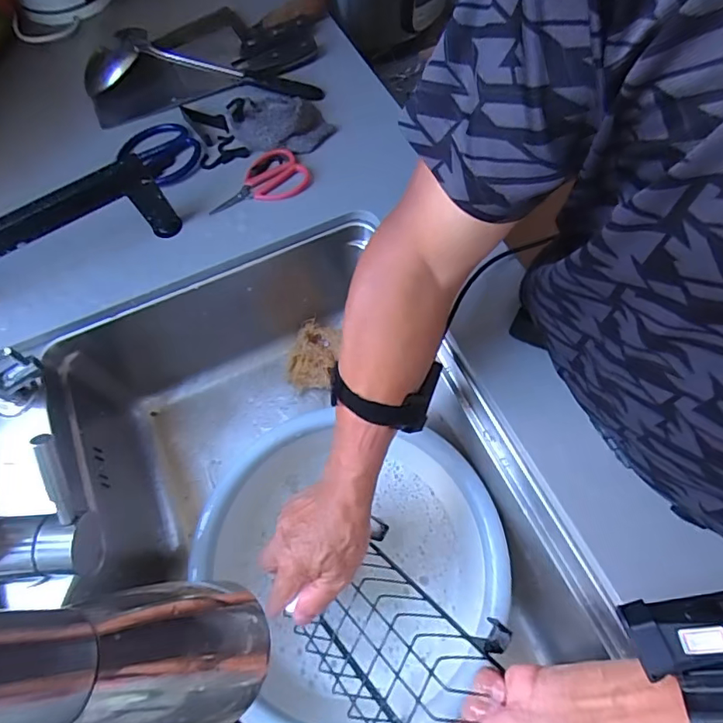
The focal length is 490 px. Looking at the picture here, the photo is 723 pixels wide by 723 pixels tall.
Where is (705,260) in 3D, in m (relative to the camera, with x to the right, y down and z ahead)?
(0.144, -0.043, 0.206)

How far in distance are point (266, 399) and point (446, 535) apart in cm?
29.7

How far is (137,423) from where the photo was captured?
26.64 inches

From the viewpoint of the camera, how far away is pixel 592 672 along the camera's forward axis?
357 mm

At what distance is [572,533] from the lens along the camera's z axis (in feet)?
1.426

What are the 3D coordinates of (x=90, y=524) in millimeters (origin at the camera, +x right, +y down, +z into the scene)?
(-208, 123, 379)

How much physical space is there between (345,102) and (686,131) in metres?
0.552

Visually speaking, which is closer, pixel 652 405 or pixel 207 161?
pixel 652 405

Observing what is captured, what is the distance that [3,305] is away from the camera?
525 mm

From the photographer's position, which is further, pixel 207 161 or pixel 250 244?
pixel 207 161

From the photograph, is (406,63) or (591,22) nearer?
(591,22)

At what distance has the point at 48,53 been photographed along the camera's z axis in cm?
68.7

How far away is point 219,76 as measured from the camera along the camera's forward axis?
63.0cm

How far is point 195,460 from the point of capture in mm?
677

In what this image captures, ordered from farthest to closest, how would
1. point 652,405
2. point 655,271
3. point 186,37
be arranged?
point 186,37, point 652,405, point 655,271

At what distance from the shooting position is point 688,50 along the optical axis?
174 millimetres

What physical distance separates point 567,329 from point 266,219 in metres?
0.354

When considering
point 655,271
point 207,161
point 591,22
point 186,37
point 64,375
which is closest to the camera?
point 591,22

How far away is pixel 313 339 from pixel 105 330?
26.8 cm

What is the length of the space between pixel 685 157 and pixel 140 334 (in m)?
0.542

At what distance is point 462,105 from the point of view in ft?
0.885

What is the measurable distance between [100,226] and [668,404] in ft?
1.885

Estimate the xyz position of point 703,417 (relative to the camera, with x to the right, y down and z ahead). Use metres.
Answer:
(0.185, 0.029, 0.273)
